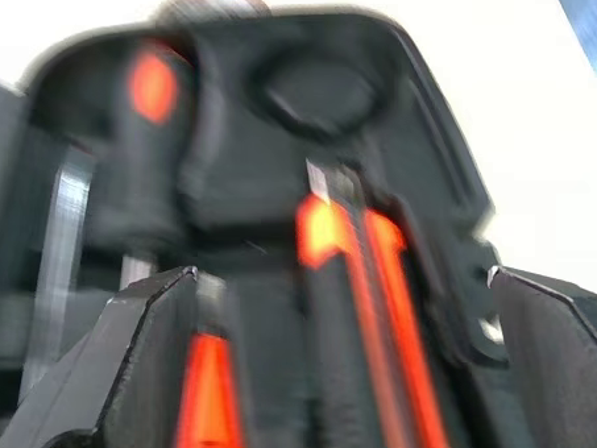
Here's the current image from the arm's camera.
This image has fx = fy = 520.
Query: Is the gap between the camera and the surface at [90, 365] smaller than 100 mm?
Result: Yep
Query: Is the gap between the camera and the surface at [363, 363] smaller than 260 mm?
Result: Yep
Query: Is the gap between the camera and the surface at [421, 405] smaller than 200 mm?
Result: Yep
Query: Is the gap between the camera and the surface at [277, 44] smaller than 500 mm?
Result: Yep
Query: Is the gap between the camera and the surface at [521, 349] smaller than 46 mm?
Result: Nope
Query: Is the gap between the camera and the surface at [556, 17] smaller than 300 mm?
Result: Yep
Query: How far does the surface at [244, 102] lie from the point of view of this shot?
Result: I'd say 183 mm.
